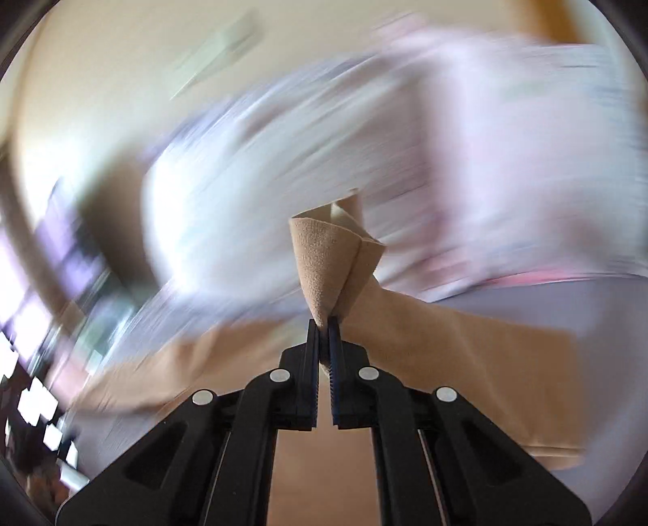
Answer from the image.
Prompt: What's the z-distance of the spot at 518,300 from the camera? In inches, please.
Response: 10.2 inches

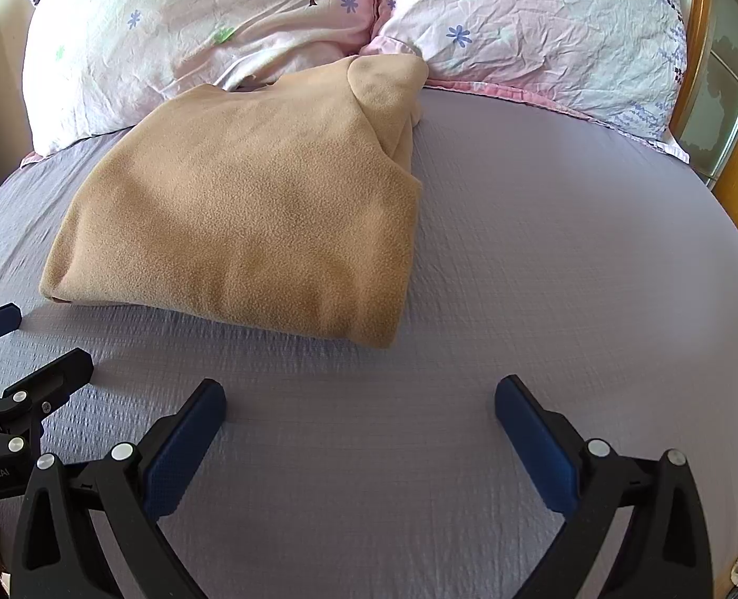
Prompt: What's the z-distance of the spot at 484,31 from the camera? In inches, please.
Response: 9.0 inches

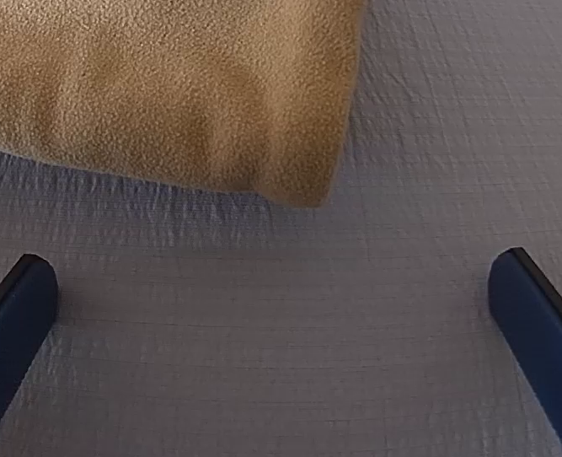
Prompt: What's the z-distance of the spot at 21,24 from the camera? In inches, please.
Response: 4.0 inches

